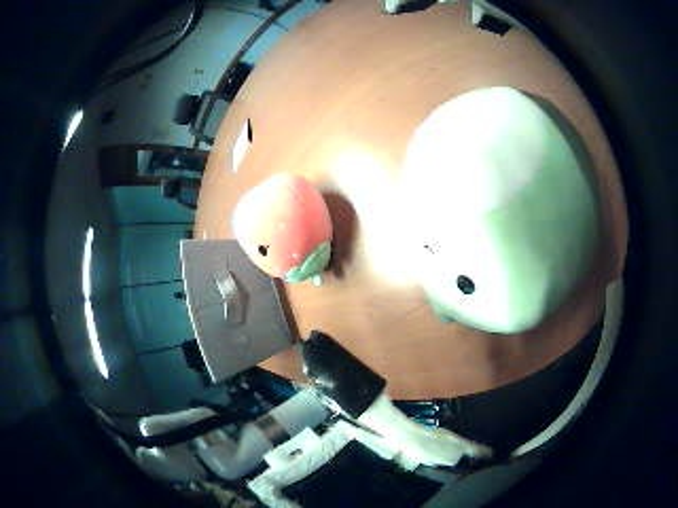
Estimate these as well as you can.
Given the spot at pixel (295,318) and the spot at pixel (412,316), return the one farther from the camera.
The spot at pixel (295,318)
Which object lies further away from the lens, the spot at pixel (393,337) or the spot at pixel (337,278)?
The spot at pixel (337,278)
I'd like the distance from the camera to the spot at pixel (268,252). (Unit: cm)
14.3 centimetres
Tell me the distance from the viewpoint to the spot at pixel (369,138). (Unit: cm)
16.1 centimetres
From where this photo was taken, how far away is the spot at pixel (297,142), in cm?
24.0 centimetres
